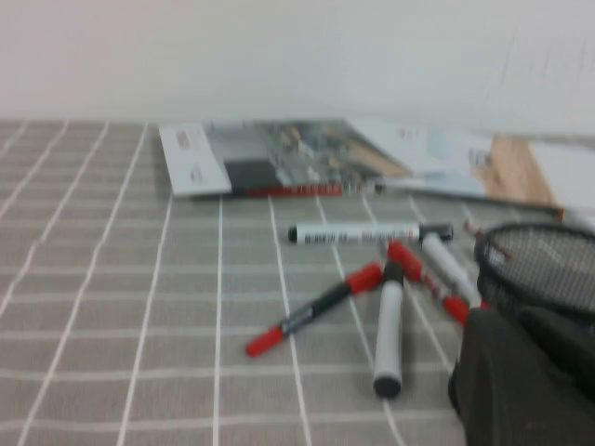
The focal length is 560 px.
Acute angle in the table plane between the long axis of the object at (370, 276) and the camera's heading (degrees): 43
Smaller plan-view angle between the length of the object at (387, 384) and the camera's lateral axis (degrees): 80
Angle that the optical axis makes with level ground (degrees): 28
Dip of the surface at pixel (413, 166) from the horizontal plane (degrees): 1
